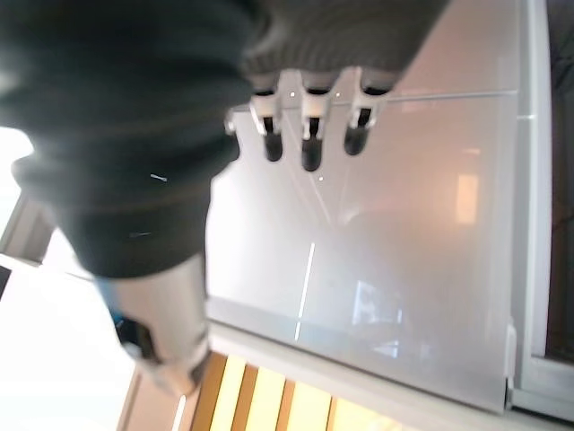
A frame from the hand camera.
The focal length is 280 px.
Question: Please compare the spot at pixel <236, 74> and the spot at pixel <389, 339> and say which is nearer to the camera.
Answer: spot at pixel <236, 74>

Question: Camera-to-spot at pixel <466, 154> range? In cm, please. Leave out the unit.
Answer: 41.1

Question: Give the range difference of the spot at pixel <330, 343> relative to the spot at pixel <209, 118>. In cm, please. Leave out the unit.
Answer: 35.2

Question: Which one is less deep in the scene, the spot at pixel <254, 329> or the spot at pixel <176, 326>?
Answer: spot at pixel <176, 326>

Question: Find the distance between the spot at pixel <466, 154> and the spot at pixel <176, 326>. In cm, please. Leave out the unit.
Answer: 47.2

Question: how far apart the spot at pixel <389, 339> and the spot at pixel <236, 74>
In cm, please. Leave out the unit.
Answer: 40.9

